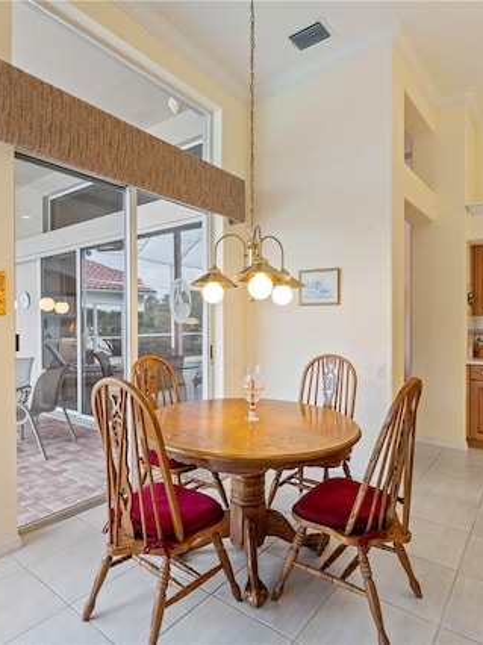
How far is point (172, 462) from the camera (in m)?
2.496
